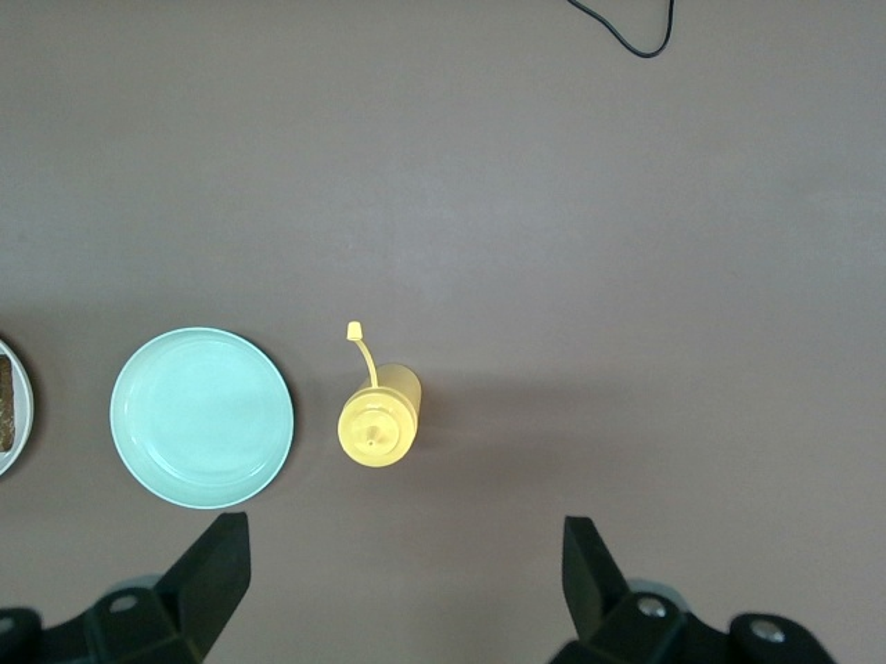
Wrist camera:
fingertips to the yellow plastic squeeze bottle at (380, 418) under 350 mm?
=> Yes
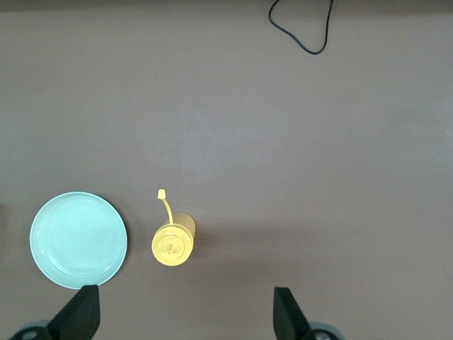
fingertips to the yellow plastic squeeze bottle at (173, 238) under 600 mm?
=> Yes
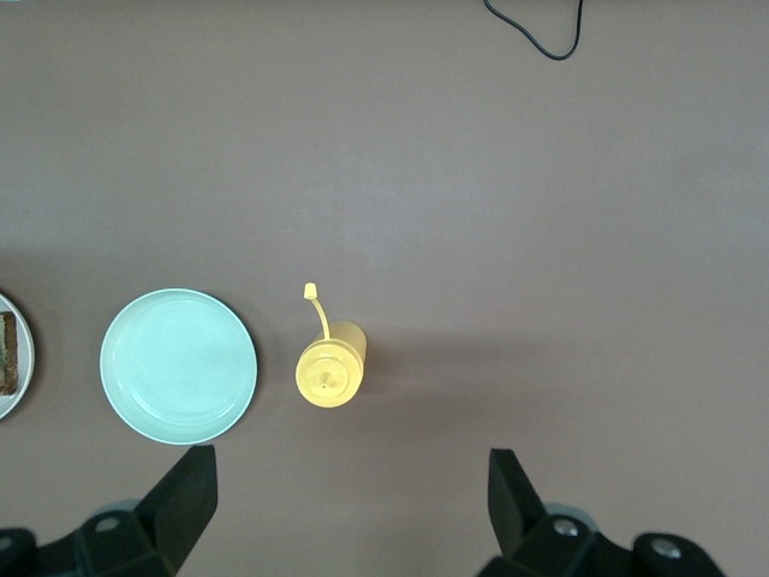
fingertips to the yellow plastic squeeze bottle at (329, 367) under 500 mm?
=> Yes
